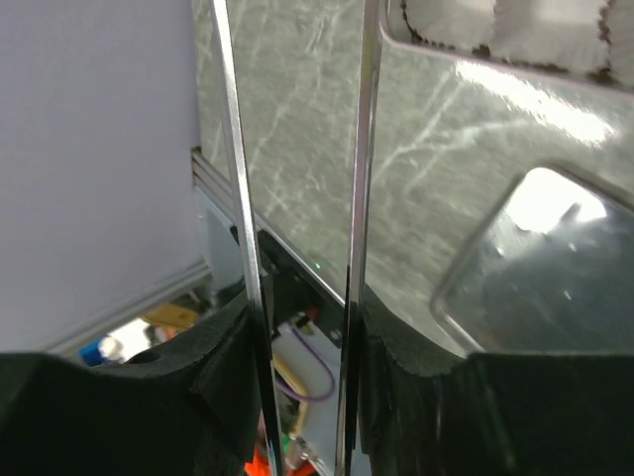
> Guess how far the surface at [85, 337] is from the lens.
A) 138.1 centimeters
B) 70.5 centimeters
B
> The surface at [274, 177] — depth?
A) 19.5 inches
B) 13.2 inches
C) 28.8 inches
A
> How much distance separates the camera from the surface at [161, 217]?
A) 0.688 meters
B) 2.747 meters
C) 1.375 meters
A
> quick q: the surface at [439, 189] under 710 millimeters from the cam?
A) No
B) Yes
B
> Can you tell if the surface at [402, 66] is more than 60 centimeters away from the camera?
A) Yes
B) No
B
